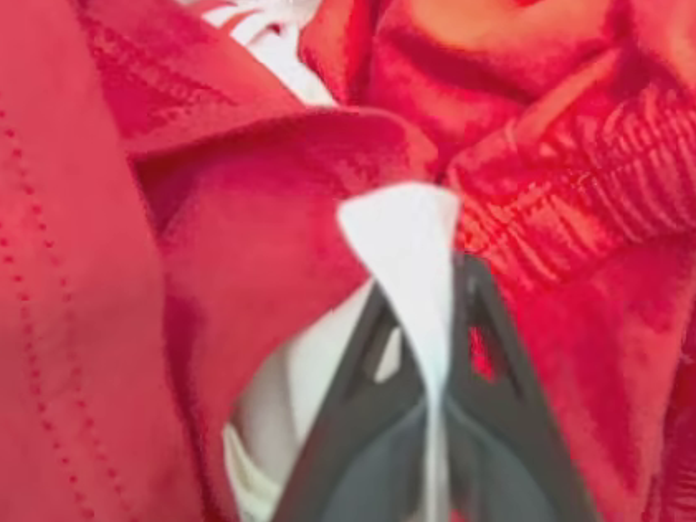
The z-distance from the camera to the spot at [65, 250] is 10 cm.
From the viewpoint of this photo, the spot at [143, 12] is 13 cm away.
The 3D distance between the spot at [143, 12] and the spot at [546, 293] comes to 8 cm.
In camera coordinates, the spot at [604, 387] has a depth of 13 cm.
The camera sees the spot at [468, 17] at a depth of 13 cm.
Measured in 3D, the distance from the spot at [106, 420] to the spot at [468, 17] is 8 cm.
